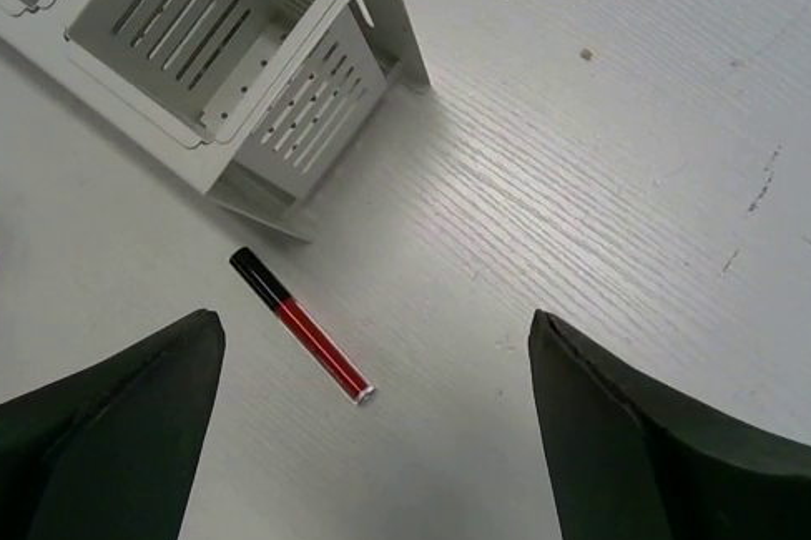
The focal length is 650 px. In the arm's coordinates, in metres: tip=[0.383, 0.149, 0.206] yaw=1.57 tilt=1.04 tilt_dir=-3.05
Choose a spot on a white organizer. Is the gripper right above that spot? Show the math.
White organizer: pixel (186, 12)
Spot straight below the gripper: (451, 341)
Error right in the picture ≈ -0.109 m
Error up in the picture ≈ 0.143 m
Picture right, in the arm's axes = (cos(yaw), sin(yaw)) = (cos(1.57), sin(1.57)) = (0.001, 1.000)
Picture up, in the arm's axes = (-sin(yaw), cos(yaw)) = (-1.000, 0.001)
Move = error right · picture right + error up · picture up = -0.109 · (0.001, 1.000) + 0.143 · (-1.000, 0.001) = (-0.143, -0.109) m
Target = tip + move = (0.383, 0.149) + (-0.143, -0.109) = (0.240, 0.040) m
Length of the move = √((-0.143)² + (-0.109)²) = 0.180 m
Lined up (within 0.02 m)? 0.180 ≥ 0.02, so no
